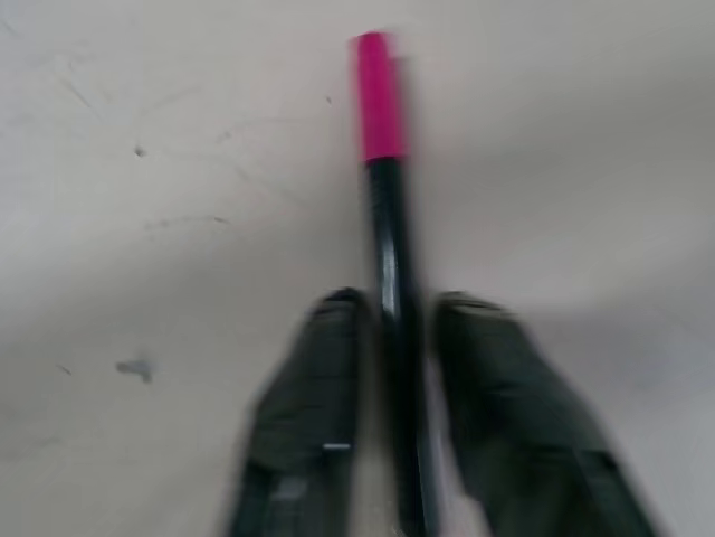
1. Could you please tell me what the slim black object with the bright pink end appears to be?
It appears to be a pen or a similar slim marker.
2. how far away is the point at (385,298) from the camera in this shot
9.3 cm
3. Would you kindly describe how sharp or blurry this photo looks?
The photo looks rather soft and blurry, especially around the gripper's fingers.
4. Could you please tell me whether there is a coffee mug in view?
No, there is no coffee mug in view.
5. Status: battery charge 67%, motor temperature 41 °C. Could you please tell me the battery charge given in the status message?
The battery charge is 67%.
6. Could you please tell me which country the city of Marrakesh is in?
Morocco
7. distance camera the magenta pen at (382,168)
9.7 cm
